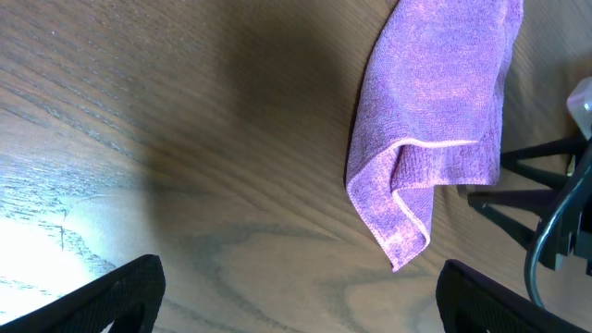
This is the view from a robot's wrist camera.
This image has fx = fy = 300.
**Please say distance from gripper finger tip until the purple cloth at pixel (426,140). Round it. Answer in a sentence.**
It measures 7 in.

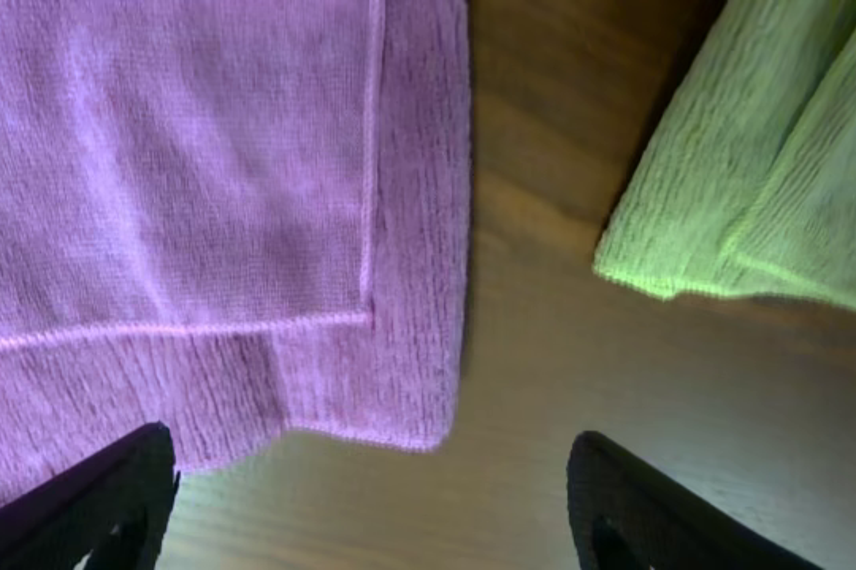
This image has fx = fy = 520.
**Please say distance from gripper finger tip until the lime-green cloth at pixel (747,214). Round it. Answer in a sentence.**
It measures 6 in.

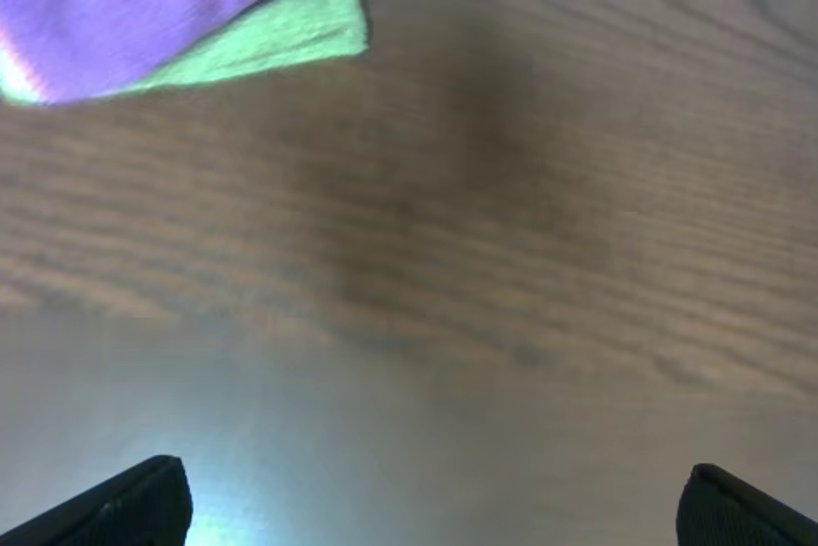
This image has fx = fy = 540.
**Please say distance from gripper finger tip until the purple cloth at pixel (86,47). Round it. Answer in a sentence.**
It measures 8 in.

